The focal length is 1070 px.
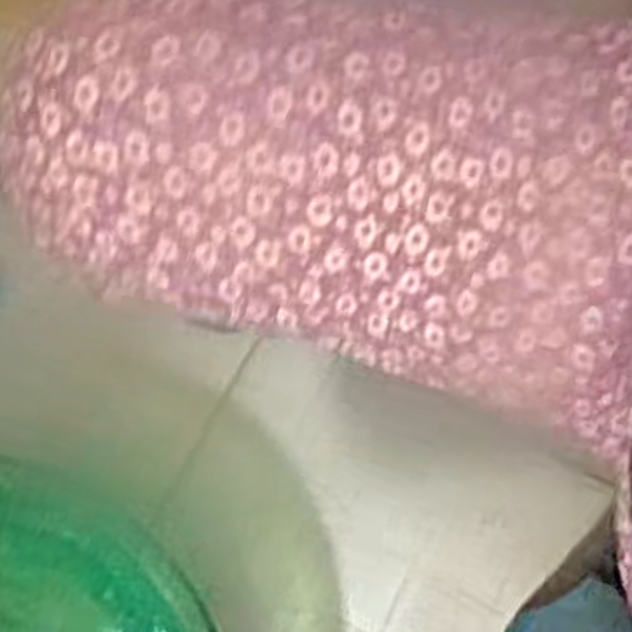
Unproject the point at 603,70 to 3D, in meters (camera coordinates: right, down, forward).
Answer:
(0.105, -0.091, 0.404)

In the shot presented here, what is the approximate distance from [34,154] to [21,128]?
0.011 m

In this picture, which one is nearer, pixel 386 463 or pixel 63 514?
pixel 63 514

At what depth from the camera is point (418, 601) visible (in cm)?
78.0

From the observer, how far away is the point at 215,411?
80.7 cm

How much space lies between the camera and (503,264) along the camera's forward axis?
1.315ft

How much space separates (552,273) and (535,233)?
0.018m

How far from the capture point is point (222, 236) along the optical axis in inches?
15.33

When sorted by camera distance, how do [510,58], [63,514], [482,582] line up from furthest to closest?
[482,582]
[63,514]
[510,58]

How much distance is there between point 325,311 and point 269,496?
39.4 centimetres

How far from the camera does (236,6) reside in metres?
0.383

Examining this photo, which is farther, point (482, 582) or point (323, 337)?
point (482, 582)

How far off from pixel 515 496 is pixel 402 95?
0.506 metres

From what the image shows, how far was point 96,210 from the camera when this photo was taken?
0.387 m

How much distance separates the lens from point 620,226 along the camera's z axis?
0.394 metres

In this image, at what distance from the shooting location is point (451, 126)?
38.4cm

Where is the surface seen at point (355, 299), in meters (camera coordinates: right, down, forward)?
(0.014, -0.007, 0.409)

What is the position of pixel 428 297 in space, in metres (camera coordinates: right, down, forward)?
(0.042, -0.007, 0.409)

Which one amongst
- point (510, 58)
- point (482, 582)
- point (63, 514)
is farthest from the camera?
point (482, 582)

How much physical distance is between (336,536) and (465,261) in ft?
1.407

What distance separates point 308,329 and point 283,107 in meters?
0.094

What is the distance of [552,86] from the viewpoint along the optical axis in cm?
39.5

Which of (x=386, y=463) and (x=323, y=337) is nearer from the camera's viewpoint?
(x=323, y=337)
